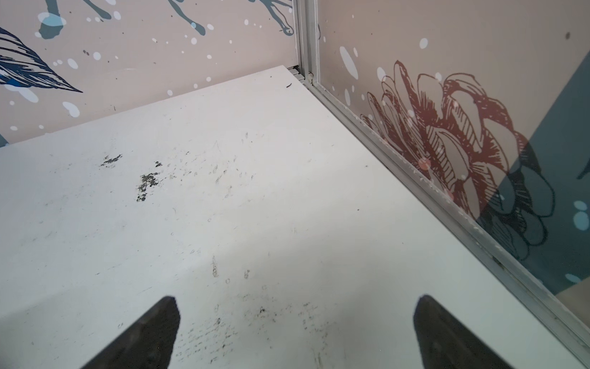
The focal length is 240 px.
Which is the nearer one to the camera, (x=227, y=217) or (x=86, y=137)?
(x=227, y=217)

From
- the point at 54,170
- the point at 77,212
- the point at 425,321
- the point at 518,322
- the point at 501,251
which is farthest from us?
the point at 54,170

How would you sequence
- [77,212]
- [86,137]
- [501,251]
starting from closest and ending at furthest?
[501,251], [77,212], [86,137]

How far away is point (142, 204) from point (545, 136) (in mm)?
404

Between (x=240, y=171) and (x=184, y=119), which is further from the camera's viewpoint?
(x=184, y=119)

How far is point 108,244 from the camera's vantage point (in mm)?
264

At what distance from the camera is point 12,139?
419 millimetres

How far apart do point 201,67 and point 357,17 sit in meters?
0.308

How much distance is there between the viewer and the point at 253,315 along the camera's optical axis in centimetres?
20.7

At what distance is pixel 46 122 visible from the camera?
0.425 m

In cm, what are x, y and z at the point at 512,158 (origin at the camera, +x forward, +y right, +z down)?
(21.9, 20.0, -2.3)

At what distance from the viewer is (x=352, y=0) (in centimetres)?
33.1

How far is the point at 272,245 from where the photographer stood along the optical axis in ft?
0.803

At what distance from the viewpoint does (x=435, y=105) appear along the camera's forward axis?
10.68 inches

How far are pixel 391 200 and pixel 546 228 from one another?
0.131 m

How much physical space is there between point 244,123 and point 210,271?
0.746 feet

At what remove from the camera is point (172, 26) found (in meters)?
0.412

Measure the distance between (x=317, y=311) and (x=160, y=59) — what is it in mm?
474

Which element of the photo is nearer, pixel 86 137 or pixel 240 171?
pixel 240 171

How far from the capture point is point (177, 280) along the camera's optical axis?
231 millimetres

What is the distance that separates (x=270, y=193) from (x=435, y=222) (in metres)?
0.177

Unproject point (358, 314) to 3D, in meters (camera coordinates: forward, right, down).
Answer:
(0.200, 0.051, 0.098)

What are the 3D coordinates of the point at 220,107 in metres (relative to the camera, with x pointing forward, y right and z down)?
(0.422, -0.132, -0.129)
